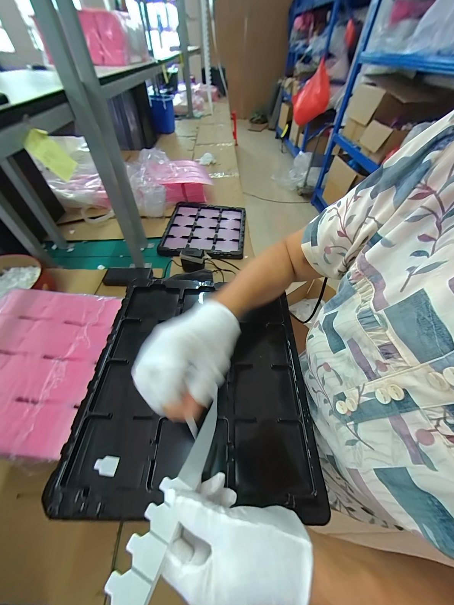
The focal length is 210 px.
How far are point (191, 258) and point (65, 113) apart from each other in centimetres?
42.8

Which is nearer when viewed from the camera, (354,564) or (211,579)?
(211,579)

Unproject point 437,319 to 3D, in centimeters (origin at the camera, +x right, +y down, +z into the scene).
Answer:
(14.8, 1.2, 15.0)

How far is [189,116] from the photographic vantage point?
2088 millimetres

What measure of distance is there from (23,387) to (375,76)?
2.601 meters

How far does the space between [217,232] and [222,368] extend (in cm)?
76.0

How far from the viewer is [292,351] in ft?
1.235

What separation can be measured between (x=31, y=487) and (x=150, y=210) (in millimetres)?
909

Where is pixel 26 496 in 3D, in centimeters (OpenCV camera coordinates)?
(-36.7, 35.5, 39.3)

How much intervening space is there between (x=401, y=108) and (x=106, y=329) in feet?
7.093

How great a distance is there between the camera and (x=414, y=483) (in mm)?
164

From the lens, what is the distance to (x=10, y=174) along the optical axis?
639 millimetres

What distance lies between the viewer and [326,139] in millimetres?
2171

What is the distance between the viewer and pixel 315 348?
26.6 cm

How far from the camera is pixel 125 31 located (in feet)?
2.612

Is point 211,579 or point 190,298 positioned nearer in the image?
point 211,579

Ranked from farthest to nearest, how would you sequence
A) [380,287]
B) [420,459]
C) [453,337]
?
[380,287], [420,459], [453,337]

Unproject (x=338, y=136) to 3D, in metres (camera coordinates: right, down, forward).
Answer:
(0.964, -1.431, 1.845)

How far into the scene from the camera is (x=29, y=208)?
72.9 cm

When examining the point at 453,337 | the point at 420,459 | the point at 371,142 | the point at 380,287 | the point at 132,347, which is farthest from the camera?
the point at 371,142

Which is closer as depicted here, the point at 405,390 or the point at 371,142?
the point at 405,390

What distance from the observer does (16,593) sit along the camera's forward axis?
1.053 feet

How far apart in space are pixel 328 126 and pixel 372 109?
1.406 feet
